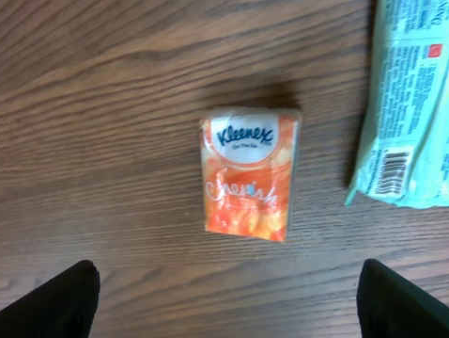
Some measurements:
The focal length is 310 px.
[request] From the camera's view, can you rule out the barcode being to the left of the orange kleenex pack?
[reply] Yes.
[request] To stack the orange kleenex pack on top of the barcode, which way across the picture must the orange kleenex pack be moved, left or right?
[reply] Right.
